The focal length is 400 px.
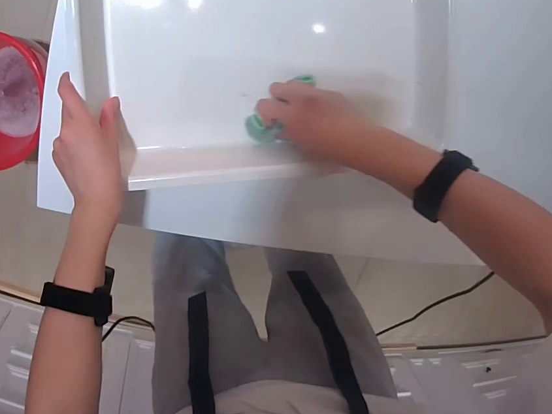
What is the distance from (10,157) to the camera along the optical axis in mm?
831

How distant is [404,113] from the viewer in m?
0.462

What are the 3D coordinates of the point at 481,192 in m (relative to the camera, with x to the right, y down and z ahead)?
(0.157, -0.007, 0.279)

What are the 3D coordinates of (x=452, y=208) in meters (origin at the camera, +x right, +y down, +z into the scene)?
(0.137, 0.004, 0.292)

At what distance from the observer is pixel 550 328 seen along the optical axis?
21.5 centimetres

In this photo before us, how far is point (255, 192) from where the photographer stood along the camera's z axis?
0.480m

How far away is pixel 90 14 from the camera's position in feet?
1.164

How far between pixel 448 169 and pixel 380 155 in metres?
0.063

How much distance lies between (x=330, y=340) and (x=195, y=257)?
0.389 m

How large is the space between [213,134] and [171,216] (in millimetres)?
115

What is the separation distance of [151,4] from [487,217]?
377mm

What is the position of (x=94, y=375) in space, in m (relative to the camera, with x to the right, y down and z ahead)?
(-0.154, 0.152, 0.305)

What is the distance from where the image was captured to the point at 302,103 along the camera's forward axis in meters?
0.382

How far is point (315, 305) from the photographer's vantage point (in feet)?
1.830

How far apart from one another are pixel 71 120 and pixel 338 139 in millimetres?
253

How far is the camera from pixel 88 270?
0.325 meters

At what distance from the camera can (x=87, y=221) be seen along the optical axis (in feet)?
1.111
